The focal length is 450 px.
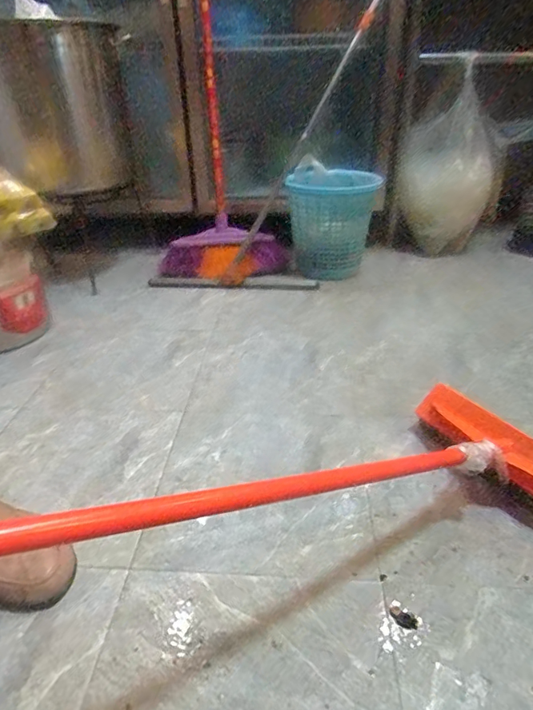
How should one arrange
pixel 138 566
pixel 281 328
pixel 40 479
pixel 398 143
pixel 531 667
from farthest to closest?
pixel 398 143 > pixel 281 328 > pixel 40 479 > pixel 138 566 > pixel 531 667

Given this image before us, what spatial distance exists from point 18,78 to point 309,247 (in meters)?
0.81

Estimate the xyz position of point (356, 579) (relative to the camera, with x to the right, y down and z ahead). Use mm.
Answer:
(106, 263, 528)

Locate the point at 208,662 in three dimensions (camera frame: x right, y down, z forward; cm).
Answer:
(-5.9, 31.1, 45.5)

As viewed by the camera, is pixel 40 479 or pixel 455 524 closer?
pixel 455 524

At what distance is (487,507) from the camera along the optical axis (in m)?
0.60

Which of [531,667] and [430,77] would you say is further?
[430,77]

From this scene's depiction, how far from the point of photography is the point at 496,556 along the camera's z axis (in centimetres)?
54.4

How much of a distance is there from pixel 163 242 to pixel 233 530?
103.2 centimetres

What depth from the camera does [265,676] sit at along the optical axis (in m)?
0.44

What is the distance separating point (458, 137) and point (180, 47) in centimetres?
81.1

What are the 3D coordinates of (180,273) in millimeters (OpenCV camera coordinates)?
(-256, -242, 1342)

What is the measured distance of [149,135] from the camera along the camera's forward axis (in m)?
1.38

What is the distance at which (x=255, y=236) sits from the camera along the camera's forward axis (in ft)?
4.26

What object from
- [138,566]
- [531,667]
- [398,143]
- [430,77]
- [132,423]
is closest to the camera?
[531,667]

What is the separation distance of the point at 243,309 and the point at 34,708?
0.88m

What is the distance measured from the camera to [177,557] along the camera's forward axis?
553mm

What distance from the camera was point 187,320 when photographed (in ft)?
3.63

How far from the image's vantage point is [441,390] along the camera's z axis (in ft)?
2.36

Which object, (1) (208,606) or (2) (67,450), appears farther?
(2) (67,450)

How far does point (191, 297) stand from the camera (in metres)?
1.25

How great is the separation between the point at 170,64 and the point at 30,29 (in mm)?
376

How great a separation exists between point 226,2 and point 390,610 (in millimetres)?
1477
